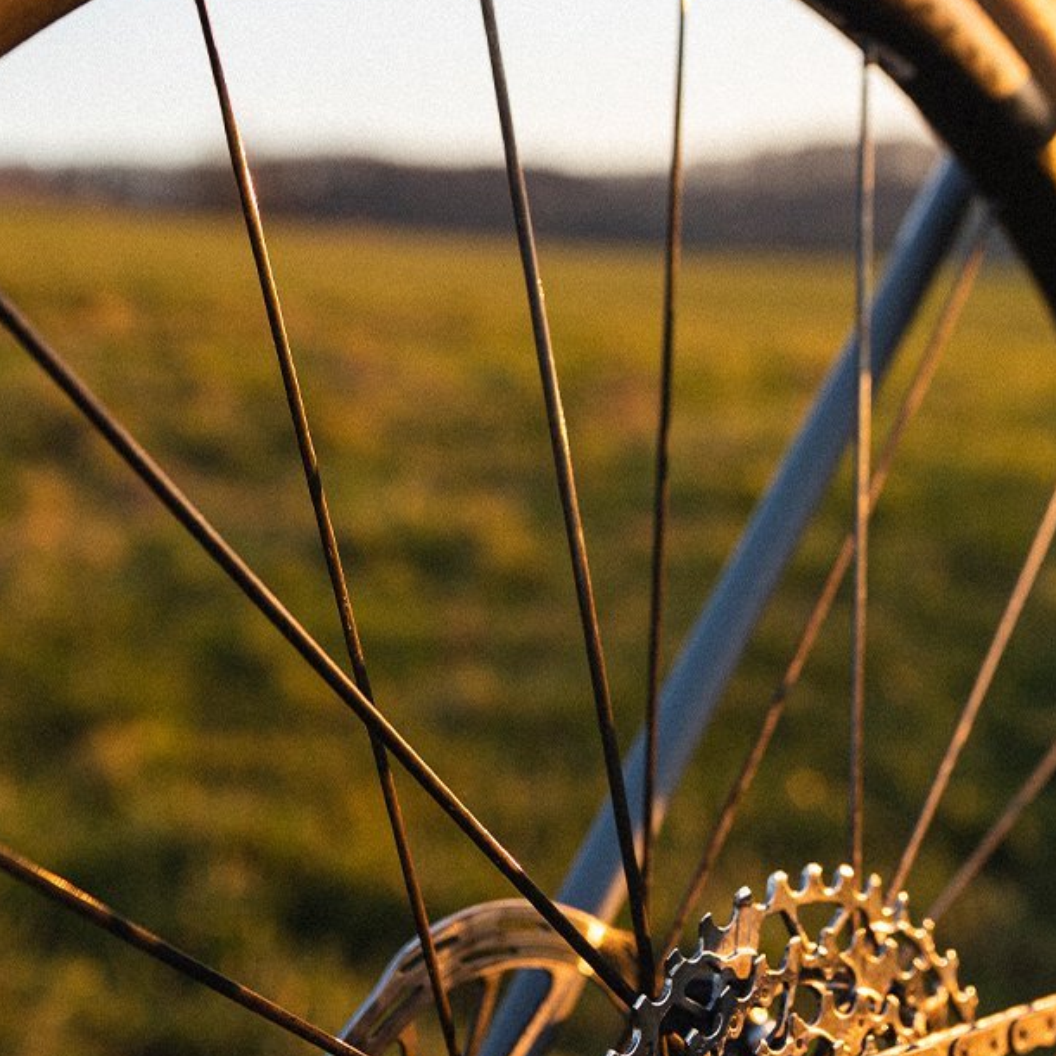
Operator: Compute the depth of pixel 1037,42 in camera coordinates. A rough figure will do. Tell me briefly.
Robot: Somewhere near 29 inches.
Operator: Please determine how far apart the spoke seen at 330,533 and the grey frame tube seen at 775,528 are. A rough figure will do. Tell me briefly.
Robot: About 10 inches, straight-line.
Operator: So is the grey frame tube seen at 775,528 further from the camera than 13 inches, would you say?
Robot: yes
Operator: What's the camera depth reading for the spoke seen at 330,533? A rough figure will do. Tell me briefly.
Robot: Looks like 21 inches.
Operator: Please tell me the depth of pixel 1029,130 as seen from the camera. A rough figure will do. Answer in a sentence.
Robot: I'd estimate 29 inches.
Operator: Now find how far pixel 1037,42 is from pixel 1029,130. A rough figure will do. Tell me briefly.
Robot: Straight line: 1 inch.
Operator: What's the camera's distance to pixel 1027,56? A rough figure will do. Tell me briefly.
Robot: Roughly 29 inches.
